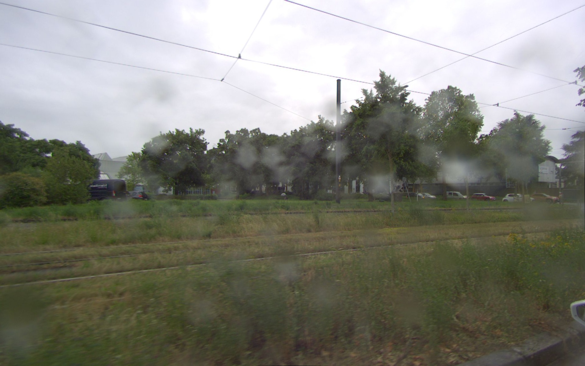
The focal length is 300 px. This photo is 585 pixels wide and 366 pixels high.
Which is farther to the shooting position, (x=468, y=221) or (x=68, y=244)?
(x=468, y=221)

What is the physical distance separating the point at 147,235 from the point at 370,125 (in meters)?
12.1

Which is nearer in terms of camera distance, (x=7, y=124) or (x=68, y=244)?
(x=68, y=244)

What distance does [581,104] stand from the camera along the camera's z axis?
848 cm

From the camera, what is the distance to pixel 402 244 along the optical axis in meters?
8.24

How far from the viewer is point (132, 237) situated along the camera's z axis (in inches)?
356

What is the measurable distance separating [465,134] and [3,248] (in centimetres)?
2118

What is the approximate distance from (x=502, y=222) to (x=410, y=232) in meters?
7.08

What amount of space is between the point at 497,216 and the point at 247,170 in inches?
1162

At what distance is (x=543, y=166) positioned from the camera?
69272mm

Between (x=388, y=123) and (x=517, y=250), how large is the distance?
10.6 metres

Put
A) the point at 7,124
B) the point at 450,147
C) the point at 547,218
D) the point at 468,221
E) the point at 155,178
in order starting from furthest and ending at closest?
the point at 7,124 > the point at 155,178 > the point at 450,147 > the point at 547,218 > the point at 468,221

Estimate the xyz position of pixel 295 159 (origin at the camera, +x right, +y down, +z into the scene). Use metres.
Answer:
(0.03, -3.13, 38.17)

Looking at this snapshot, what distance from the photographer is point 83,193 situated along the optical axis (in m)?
21.2

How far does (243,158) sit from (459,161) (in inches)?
1020

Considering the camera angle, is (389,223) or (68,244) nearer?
(68,244)

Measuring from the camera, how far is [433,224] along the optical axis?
1277 centimetres

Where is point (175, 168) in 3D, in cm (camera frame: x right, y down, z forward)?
(-1600, -215, 4021)

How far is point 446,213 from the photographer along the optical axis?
1662 cm

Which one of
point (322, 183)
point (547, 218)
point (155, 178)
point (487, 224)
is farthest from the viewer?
point (322, 183)

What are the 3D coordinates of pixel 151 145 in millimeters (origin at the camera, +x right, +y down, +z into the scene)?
(-18478, -4964, 38670)

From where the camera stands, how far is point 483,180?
255 ft

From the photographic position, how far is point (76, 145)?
4249cm
